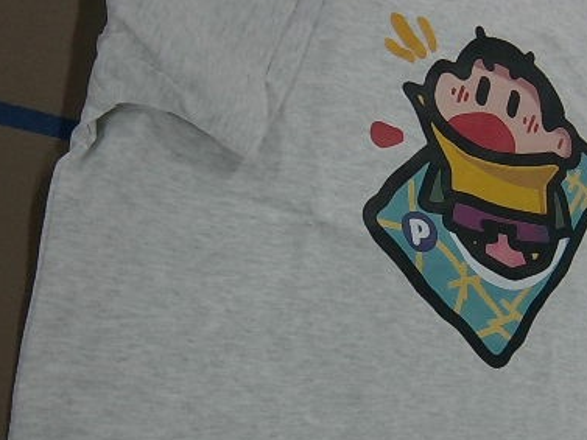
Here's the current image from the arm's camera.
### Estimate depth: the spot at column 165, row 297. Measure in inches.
The spot at column 165, row 297 sits about 13.6 inches away.

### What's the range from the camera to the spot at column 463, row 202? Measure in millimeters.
The spot at column 463, row 202 sits about 442 millimeters away.

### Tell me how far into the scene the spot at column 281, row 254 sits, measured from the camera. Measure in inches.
I'd say 14.9 inches.

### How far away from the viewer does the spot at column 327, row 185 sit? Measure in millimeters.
Approximately 397 millimeters.

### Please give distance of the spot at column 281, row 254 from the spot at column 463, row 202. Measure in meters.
Approximately 0.132 meters.

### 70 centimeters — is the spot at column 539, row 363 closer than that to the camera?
yep

